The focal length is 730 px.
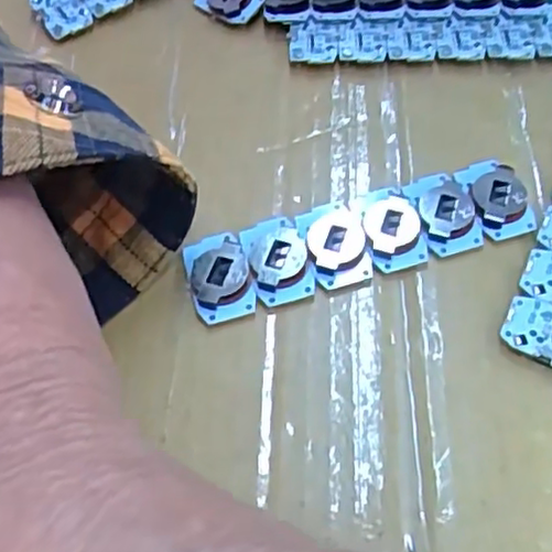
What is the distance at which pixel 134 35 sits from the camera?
288mm

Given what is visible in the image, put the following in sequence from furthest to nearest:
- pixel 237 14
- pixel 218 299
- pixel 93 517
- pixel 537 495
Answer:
1. pixel 237 14
2. pixel 218 299
3. pixel 537 495
4. pixel 93 517

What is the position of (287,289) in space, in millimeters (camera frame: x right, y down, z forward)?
(3, 4, 217)

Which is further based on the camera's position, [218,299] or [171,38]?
[171,38]

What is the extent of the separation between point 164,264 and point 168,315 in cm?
1.6

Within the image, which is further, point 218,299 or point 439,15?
point 439,15

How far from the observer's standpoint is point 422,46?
0.267 metres

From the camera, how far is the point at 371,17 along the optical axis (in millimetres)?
276

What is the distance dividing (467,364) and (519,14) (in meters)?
0.146

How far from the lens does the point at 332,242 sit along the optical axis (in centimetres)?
22.1

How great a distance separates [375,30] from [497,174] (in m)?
0.081

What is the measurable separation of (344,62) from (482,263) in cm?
9.6

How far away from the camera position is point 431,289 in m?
0.219

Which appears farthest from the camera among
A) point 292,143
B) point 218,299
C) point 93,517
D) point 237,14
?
point 237,14

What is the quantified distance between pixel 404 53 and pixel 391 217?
0.077 meters

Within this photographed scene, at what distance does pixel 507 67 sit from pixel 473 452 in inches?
5.78

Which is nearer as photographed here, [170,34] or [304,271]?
[304,271]

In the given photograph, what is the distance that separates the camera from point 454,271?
0.725 feet

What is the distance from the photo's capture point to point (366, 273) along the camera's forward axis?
219mm

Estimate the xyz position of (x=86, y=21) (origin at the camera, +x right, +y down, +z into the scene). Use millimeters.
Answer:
(-75, -101, 290)

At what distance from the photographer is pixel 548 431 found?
7.53 inches

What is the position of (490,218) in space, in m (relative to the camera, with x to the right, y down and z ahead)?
(0.066, -0.018, 0.224)

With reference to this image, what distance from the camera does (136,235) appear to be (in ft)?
0.734
